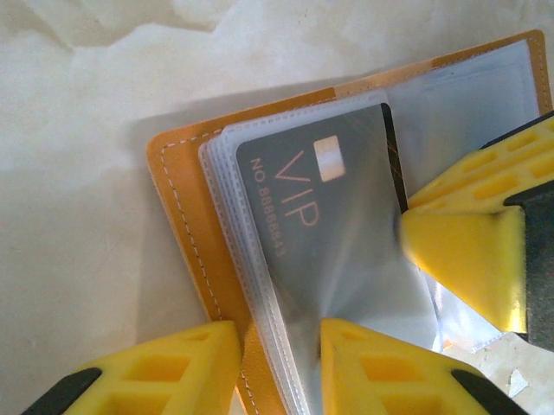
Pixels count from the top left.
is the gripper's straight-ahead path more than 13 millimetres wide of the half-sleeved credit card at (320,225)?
Yes.
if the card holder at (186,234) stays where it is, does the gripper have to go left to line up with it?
Yes.
